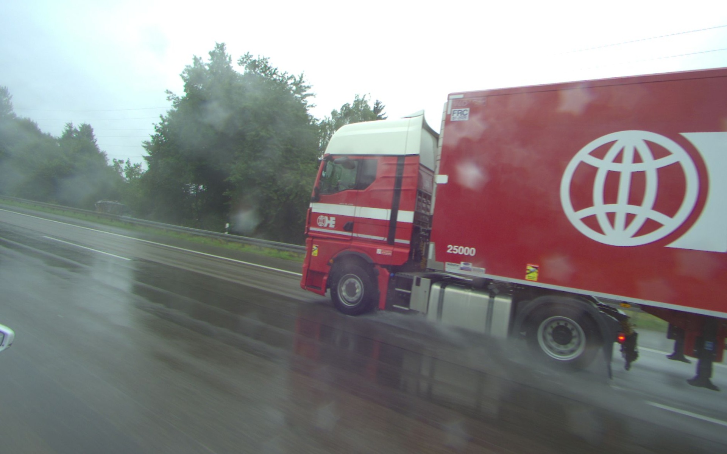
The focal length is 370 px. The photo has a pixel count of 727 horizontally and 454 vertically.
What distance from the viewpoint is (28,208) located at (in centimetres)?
3392

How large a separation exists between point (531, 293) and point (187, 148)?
31269 millimetres

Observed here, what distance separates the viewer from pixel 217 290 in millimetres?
7843

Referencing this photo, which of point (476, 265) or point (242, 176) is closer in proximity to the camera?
point (476, 265)

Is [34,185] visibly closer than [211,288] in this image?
No

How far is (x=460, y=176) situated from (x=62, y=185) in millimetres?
58041

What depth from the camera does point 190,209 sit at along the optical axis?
126 feet

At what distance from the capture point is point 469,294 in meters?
5.94

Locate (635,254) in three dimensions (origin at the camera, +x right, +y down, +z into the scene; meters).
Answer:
(3.52, 0.22, 4.87)

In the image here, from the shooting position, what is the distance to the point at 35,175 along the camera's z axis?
151ft

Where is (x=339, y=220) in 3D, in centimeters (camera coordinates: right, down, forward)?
(-49, -31, 718)

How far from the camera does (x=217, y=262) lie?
13.0m

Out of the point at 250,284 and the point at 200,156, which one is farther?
the point at 200,156

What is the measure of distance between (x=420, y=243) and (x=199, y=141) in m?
32.2

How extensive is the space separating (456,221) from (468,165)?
1.62 m

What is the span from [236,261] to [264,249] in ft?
29.4

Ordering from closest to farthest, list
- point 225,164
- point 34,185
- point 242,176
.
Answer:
point 242,176, point 225,164, point 34,185

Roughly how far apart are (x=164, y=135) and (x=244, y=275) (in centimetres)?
2777

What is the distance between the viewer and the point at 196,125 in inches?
1143

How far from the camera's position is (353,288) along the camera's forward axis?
23.8 ft

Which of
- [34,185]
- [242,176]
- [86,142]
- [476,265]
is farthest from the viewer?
[86,142]

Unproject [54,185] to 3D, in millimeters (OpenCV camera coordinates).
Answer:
(-39778, -6388, 47895)

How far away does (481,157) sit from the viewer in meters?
6.09
